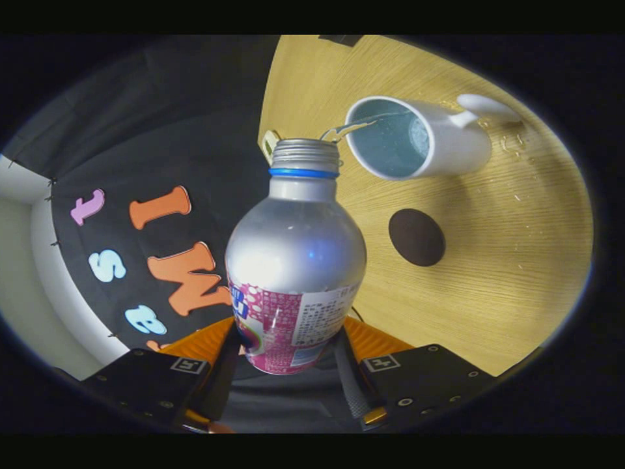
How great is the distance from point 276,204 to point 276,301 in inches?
1.69

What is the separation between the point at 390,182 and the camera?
237 mm

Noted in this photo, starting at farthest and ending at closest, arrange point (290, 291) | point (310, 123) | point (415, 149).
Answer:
1. point (310, 123)
2. point (415, 149)
3. point (290, 291)

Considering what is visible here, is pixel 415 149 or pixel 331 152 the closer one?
pixel 331 152

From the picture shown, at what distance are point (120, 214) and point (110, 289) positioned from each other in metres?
0.359

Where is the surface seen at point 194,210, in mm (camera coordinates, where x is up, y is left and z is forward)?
(96, 391, 633)

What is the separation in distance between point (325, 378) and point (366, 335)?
1012 millimetres

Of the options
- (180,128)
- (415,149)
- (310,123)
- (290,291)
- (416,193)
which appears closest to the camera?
(290,291)

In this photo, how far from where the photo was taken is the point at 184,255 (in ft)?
2.097

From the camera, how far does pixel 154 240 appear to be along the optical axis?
23.24 inches

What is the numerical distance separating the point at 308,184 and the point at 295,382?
1078 millimetres

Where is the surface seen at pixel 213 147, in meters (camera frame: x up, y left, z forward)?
(0.350, 0.325, 0.621)

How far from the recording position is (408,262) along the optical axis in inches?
10.32

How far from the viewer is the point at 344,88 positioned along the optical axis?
20.7 cm

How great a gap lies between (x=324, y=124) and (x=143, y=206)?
0.657 meters

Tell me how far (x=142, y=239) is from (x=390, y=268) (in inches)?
29.76

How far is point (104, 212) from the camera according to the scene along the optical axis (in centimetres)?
49.5

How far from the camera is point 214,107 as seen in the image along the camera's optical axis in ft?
1.907

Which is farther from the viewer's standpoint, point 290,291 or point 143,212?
point 143,212

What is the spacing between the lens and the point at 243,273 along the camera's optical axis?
0.254 ft

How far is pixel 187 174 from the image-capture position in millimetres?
604

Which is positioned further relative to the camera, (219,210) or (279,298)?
(219,210)

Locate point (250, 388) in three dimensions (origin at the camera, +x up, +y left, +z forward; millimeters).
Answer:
(-827, 249, 714)
